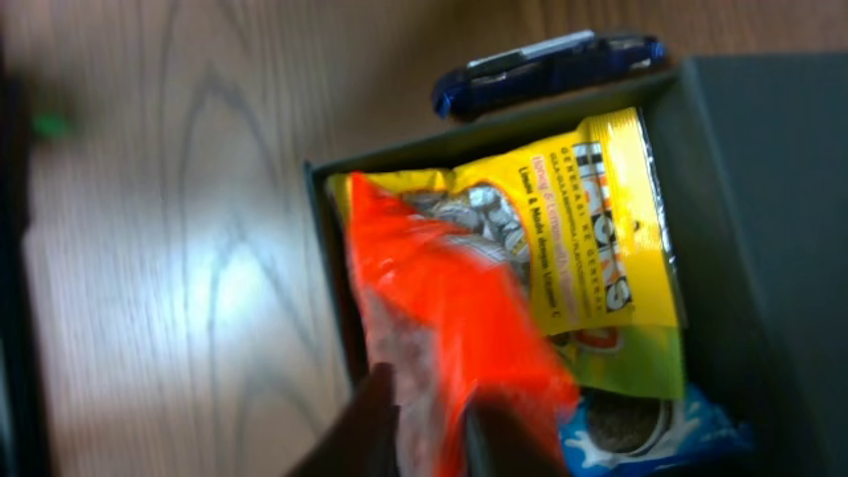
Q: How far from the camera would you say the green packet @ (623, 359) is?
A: 8.5 inches
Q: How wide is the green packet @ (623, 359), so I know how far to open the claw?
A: 1.3 inches
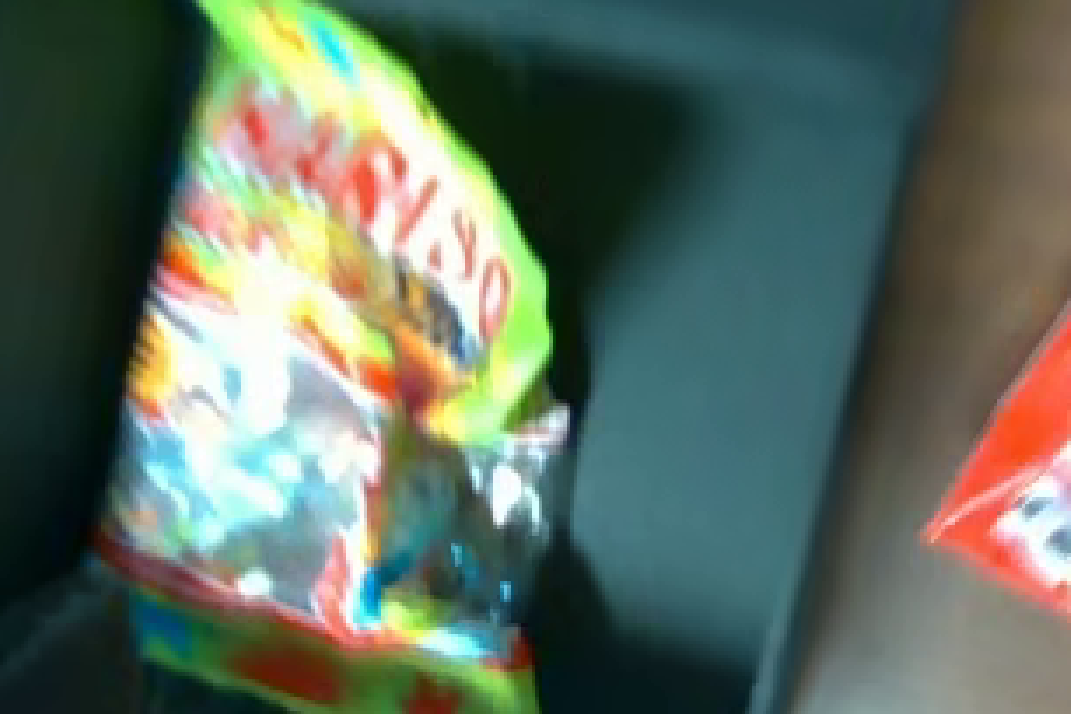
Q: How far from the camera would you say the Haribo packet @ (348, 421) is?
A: 10.6 inches
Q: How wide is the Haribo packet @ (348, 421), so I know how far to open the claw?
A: 4.3 inches
